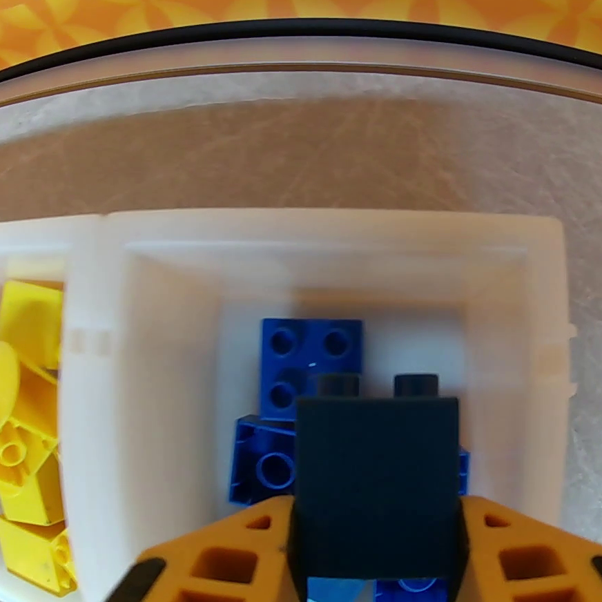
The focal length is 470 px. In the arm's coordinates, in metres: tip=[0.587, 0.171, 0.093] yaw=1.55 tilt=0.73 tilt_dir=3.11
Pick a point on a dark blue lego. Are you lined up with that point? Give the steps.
Dark blue lego: pixel (375, 469)
Spot straight below the gripper: (376, 505)
Gap right in the image ~ 0.000 m
Gap up in the image ~ 0.010 m
Image right, in the arm's axes = (cos(yaw), sin(yaw)) = (cos(1.55), sin(1.55)) = (0.021, 1.000)
Image up, in the arm's axes = (-sin(yaw), cos(yaw)) = (-1.000, 0.021)
Move = gap right * image right + gap up * image up = 0.000 * (0.021, 1.000) + 0.010 * (-1.000, 0.021) = (-0.010, 0.000) m
Goal = tip + move = (0.587, 0.171) + (-0.010, 0.000) = (0.577, 0.171) m
Length of the move = sqrt((-0.010)**2 + 0.000**2) = 0.010 m
Lined up (within 0.02 m)? 0.010 < 0.02, so yes
